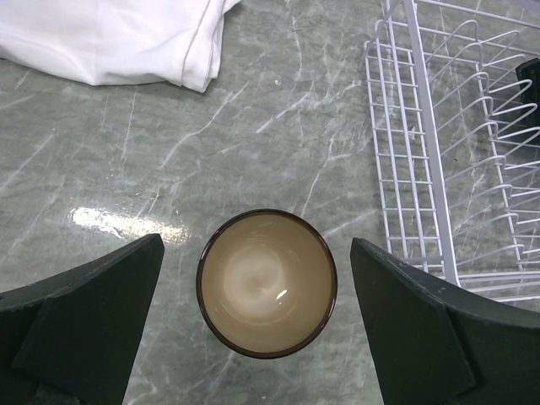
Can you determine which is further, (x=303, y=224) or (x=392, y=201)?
(x=392, y=201)

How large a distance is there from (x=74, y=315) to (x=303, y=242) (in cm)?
21.0

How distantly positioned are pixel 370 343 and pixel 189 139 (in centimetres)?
25.6

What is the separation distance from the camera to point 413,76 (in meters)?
0.42

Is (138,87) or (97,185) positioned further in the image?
(138,87)

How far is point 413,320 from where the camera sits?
0.09m

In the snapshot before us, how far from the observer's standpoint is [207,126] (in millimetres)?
328

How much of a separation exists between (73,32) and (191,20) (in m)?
0.10

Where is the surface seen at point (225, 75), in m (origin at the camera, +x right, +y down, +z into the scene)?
(-0.045, -0.136, 0.346)

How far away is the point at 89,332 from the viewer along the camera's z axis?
9.1 centimetres

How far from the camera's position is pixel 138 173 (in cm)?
29.9

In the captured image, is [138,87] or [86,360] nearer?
[86,360]

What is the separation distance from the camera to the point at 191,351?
11.05 inches

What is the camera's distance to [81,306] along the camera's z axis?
8.6 centimetres

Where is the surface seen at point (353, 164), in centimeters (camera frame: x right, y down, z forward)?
(9.5, -4.4, 36.8)

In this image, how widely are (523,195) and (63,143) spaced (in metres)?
0.54

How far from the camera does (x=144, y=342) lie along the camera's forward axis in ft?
0.89
